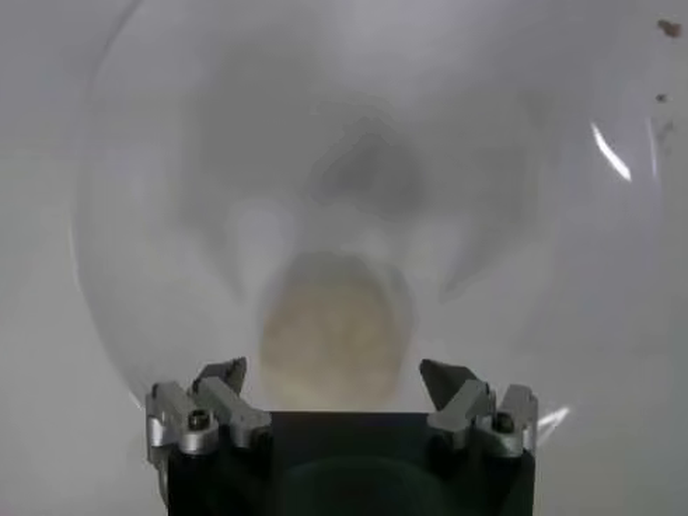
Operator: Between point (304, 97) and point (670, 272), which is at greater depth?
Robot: Point (670, 272)
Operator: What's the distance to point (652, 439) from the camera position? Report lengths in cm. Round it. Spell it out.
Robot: Thirty-two centimetres
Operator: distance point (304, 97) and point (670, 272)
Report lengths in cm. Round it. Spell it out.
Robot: Twenty-six centimetres
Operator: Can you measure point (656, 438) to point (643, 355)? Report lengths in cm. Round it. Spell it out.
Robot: Six centimetres
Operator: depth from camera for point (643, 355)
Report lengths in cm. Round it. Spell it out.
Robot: Thirty-one centimetres
